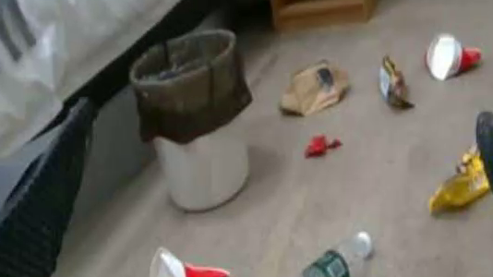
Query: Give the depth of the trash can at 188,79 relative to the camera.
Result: 919mm
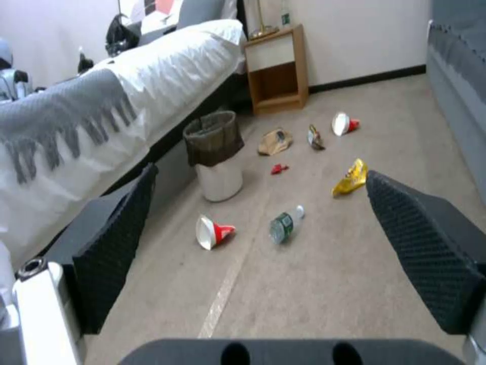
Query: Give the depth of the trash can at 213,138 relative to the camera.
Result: 1027mm
